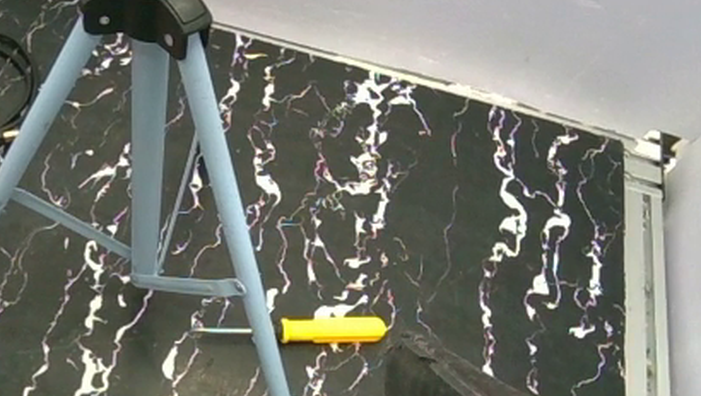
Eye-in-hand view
Guess how far the surface at (245, 176) is from the lens. Use a full sentence.
The camera sees the surface at (245, 176) at a depth of 65.2 centimetres.
How far from the camera would you say the surface at (105, 128) is? Use a full sentence.
The depth of the surface at (105, 128) is 64.5 centimetres.
what is distance of the surface at (65, 195) to the camera
Use a full sentence.
The surface at (65, 195) sits 59.5 centimetres from the camera.
